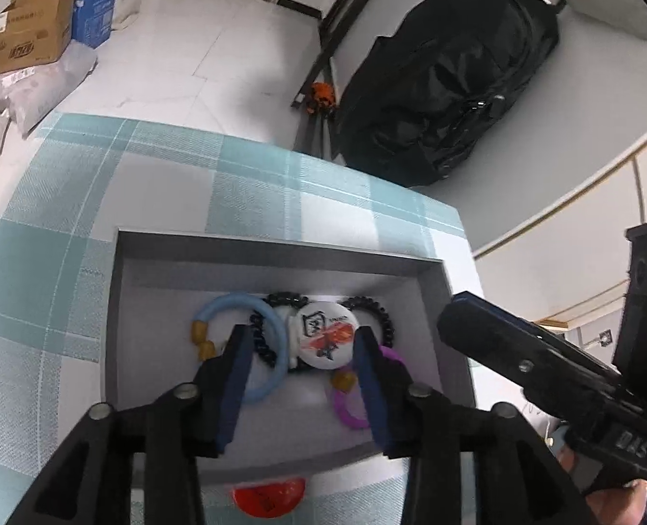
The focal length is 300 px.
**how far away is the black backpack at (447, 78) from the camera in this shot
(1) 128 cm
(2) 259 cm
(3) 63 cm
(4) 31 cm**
(4) 31 cm

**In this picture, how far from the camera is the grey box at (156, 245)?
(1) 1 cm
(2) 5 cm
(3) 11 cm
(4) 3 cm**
(3) 11 cm

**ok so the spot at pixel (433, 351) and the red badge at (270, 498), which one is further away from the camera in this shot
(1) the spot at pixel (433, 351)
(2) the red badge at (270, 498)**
(1) the spot at pixel (433, 351)

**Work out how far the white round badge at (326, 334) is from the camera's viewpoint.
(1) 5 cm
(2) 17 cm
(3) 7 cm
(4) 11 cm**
(2) 17 cm

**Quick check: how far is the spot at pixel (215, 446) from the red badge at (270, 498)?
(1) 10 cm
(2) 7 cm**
(1) 10 cm

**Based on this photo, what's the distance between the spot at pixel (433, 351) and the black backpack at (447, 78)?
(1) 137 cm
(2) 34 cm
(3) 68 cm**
(2) 34 cm

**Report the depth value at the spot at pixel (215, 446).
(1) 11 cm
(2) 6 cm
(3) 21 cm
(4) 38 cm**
(2) 6 cm

